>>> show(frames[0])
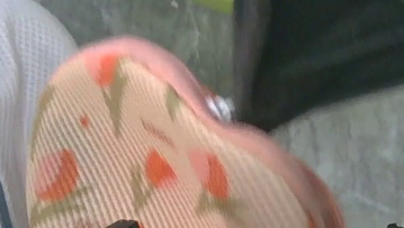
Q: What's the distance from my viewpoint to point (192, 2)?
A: 383 mm
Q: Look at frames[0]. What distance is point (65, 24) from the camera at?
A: 403 mm
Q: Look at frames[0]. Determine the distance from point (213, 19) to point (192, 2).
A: 22 mm
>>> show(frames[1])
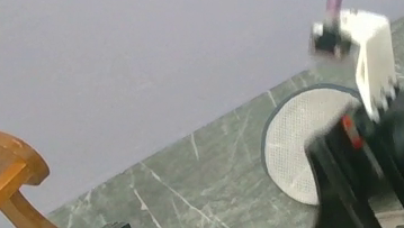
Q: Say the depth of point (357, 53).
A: 307 mm
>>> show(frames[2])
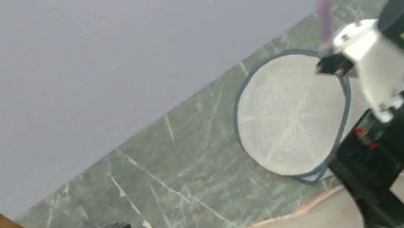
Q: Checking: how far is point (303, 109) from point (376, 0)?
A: 320 mm
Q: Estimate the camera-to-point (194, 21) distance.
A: 755 mm
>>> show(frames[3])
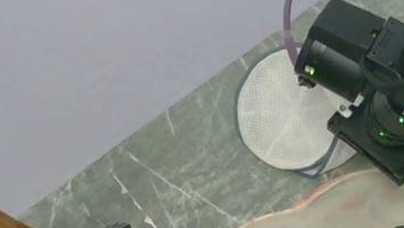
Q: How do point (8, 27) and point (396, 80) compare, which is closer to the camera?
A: point (396, 80)
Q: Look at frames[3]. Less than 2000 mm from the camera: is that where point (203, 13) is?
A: yes
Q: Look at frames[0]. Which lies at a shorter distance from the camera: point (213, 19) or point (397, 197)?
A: point (397, 197)
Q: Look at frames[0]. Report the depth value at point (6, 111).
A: 307 mm
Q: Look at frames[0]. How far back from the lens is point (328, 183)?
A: 317 mm
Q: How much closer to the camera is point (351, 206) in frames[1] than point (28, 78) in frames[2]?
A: 380 mm
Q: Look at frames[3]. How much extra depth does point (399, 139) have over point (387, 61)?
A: 67 mm
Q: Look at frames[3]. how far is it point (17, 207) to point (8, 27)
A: 260 mm
